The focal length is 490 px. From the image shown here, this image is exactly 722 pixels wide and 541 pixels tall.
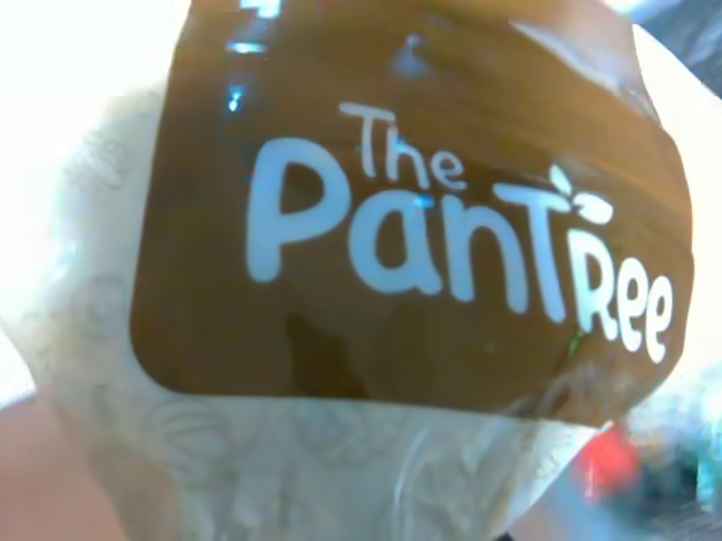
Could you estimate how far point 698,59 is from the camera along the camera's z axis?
40.2 cm

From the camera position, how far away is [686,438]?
0.412 m

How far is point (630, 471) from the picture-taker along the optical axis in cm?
41.6

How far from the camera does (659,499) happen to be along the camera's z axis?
0.403 meters
